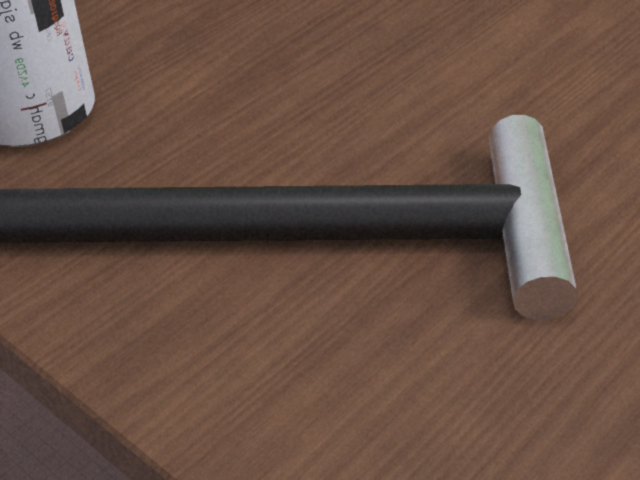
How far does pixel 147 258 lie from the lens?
0.489 m

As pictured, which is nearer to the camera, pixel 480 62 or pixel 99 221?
pixel 99 221

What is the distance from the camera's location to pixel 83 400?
1.411 feet

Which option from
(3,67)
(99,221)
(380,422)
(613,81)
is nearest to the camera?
(380,422)

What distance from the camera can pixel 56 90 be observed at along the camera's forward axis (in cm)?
53.3

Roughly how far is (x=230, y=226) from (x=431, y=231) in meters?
0.090

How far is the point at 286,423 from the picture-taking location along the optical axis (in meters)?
0.418

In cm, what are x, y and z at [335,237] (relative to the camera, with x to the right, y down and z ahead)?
(0.7, -0.1, 48.3)

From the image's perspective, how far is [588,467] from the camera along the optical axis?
399mm

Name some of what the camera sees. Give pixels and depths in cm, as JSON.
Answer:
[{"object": "hammer", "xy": [336, 215], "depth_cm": 47.6}]

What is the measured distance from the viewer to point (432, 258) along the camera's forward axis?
483mm

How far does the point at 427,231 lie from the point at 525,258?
0.050 metres

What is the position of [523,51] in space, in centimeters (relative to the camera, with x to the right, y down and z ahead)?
(11.5, -10.7, 60.2)

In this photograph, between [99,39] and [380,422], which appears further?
[99,39]

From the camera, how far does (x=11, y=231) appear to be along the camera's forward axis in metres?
0.484

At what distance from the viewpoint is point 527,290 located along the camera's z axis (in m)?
0.441

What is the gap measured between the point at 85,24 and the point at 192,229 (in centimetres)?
21.7

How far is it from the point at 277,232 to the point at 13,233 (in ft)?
0.395
